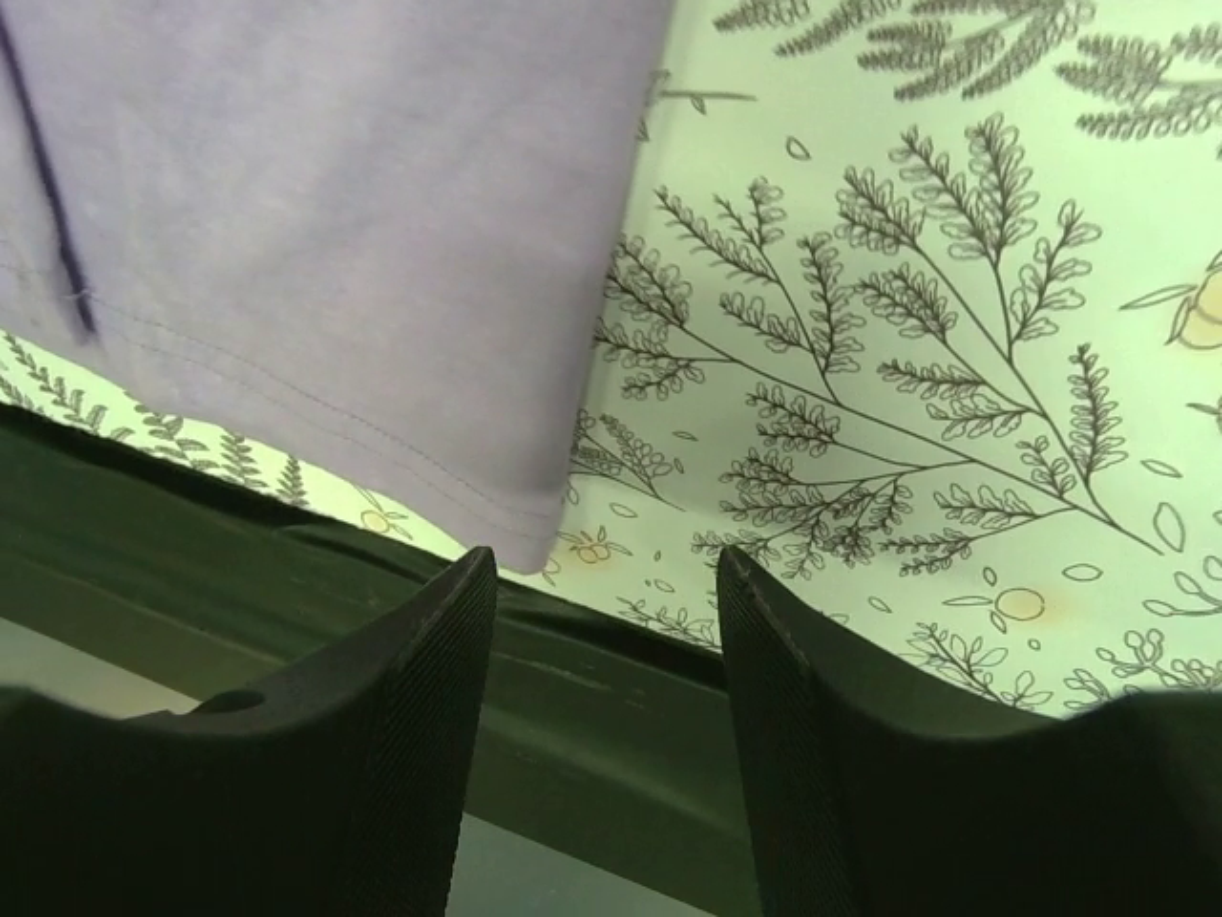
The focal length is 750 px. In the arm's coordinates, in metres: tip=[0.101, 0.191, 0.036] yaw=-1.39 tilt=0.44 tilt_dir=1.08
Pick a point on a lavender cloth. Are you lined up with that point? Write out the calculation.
Lavender cloth: pixel (346, 209)
Spot straight below the gripper: (645, 490)
Error right in the image ≈ -0.065 m
Error up in the image ≈ 0.058 m
Image right, in the arm's axes = (cos(yaw), sin(yaw)) = (cos(-1.39), sin(-1.39)) = (0.180, -0.984)
Image up, in the arm's axes = (-sin(yaw), cos(yaw)) = (0.984, 0.180)
Move = error right * image right + error up * image up = -0.065 * (0.180, -0.984) + 0.058 * (0.984, 0.180) = (0.045, 0.074) m
New position = tip + move = (0.101, 0.191) + (0.045, 0.074) = (0.146, 0.265) m
Length of the move = sqrt(0.045^2 + 0.074^2) = 0.087 m
Lined up (within 0.02 m)? 0.087 >= 0.02, so no
